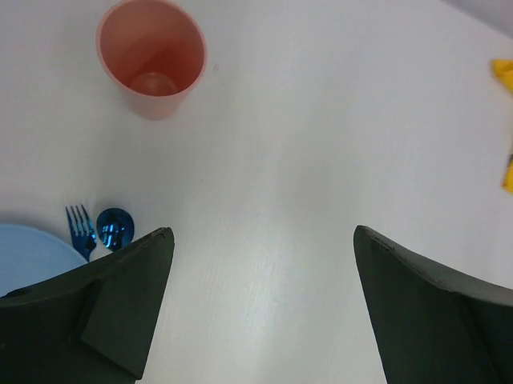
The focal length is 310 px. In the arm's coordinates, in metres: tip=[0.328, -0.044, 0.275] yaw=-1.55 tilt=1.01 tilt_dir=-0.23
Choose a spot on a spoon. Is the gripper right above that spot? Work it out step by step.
Spoon: pixel (115, 223)
Where the gripper would land: (188, 225)
Error right in the picture ≈ -0.084 m
Error up in the picture ≈ 0.003 m
Picture right, in the arm's axes = (cos(yaw), sin(yaw)) = (cos(-1.55), sin(-1.55)) = (0.021, -1.000)
Picture up, in the arm's axes = (-sin(yaw), cos(yaw)) = (1.000, 0.021)
Move = error right * picture right + error up * picture up = -0.084 * (0.021, -1.000) + 0.003 * (1.000, 0.021) = (0.001, 0.084) m
Target = tip + move = (0.328, -0.044) + (0.001, 0.084) = (0.329, 0.040) m
Length of the move = sqrt(0.001^2 + 0.084^2) = 0.084 m
Lined up (within 0.02 m)? 0.084 >= 0.02, so no
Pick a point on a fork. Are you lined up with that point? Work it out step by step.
Fork: pixel (81, 228)
Where the gripper would land: (188, 225)
Error right in the picture ≈ -0.119 m
Error up in the picture ≈ -0.004 m
Picture right, in the arm's axes = (cos(yaw), sin(yaw)) = (cos(-1.55), sin(-1.55)) = (0.021, -1.000)
Picture up, in the arm's axes = (-sin(yaw), cos(yaw)) = (1.000, 0.021)
Move = error right * picture right + error up * picture up = -0.119 * (0.021, -1.000) + (-0.004) * (1.000, 0.021) = (-0.006, 0.119) m
Target = tip + move = (0.328, -0.044) + (-0.006, 0.119) = (0.322, 0.075) m
Length of the move = sqrt((-0.006)^2 + 0.119^2) = 0.119 m
Lined up (within 0.02 m)? 0.119 >= 0.02, so no
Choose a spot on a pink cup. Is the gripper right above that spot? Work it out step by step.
Pink cup: pixel (150, 43)
Where the gripper would land: (188, 225)
Error right in the picture ≈ -0.053 m
Error up in the picture ≈ 0.185 m
Picture right, in the arm's axes = (cos(yaw), sin(yaw)) = (cos(-1.55), sin(-1.55)) = (0.021, -1.000)
Picture up, in the arm's axes = (-sin(yaw), cos(yaw)) = (1.000, 0.021)
Move = error right * picture right + error up * picture up = -0.053 * (0.021, -1.000) + 0.185 * (1.000, 0.021) = (0.184, 0.057) m
Target = tip + move = (0.328, -0.044) + (0.184, 0.057) = (0.512, 0.013) m
Length of the move = sqrt(0.184^2 + 0.057^2) = 0.193 m
Lined up (within 0.02 m)? 0.193 >= 0.02, so no
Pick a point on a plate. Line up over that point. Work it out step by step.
Plate: pixel (34, 256)
Where the gripper would land: (188, 225)
Error right in the picture ≈ -0.163 m
Error up in the picture ≈ -0.033 m
Picture right, in the arm's axes = (cos(yaw), sin(yaw)) = (cos(-1.55), sin(-1.55)) = (0.021, -1.000)
Picture up, in the arm's axes = (-sin(yaw), cos(yaw)) = (1.000, 0.021)
Move = error right * picture right + error up * picture up = -0.163 * (0.021, -1.000) + (-0.033) * (1.000, 0.021) = (-0.036, 0.162) m
Target = tip + move = (0.328, -0.044) + (-0.036, 0.162) = (0.292, 0.118) m
Length of the move = sqrt((-0.036)^2 + 0.162^2) = 0.166 m
Lined up to begin with (within 0.02 m)? 0.166 >= 0.02, so no
